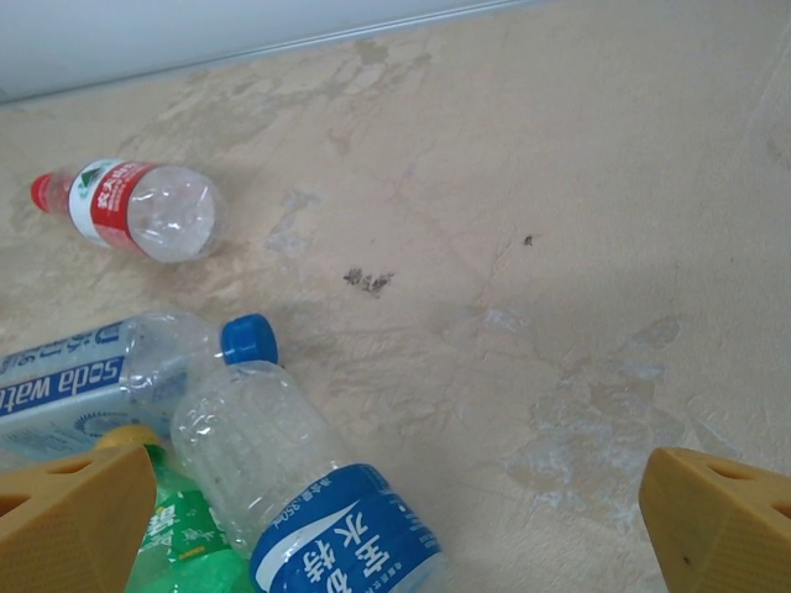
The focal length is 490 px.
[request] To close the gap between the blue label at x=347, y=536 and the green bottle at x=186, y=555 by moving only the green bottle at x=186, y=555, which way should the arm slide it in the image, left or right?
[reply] Right
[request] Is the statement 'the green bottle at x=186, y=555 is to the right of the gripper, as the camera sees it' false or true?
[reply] False
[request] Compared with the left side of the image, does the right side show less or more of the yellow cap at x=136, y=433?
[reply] Less
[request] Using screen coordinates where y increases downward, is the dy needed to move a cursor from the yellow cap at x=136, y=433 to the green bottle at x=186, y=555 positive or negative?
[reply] Positive
